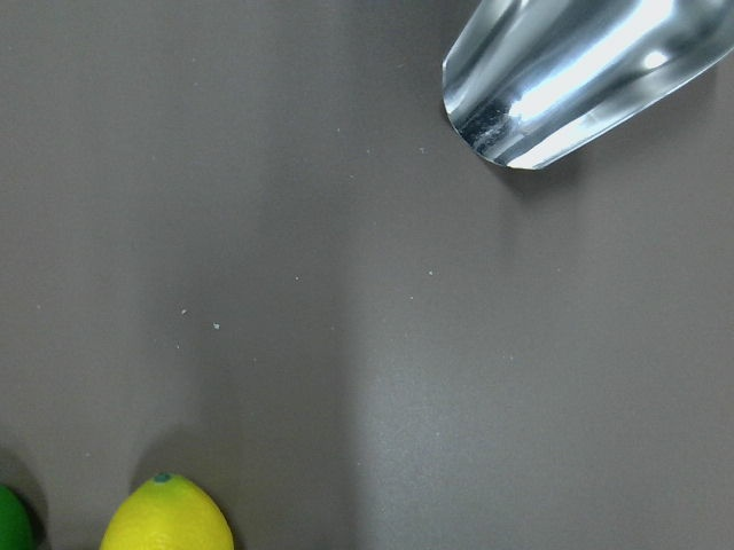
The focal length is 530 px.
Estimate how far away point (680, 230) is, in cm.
27.0
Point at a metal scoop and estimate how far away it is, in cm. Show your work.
Location: (544, 75)
Edge pixels: (443, 84), (684, 84)
Apparent size = 684 - 443 = 241 px
Actual size ≈ 10.7 cm
Depth = focal length · actual size / apparent size = 530 · 10.7 / 241 = 23.5 cm
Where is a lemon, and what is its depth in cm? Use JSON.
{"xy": [169, 515], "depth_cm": 25.8}
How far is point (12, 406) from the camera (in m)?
0.306
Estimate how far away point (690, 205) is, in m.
0.268
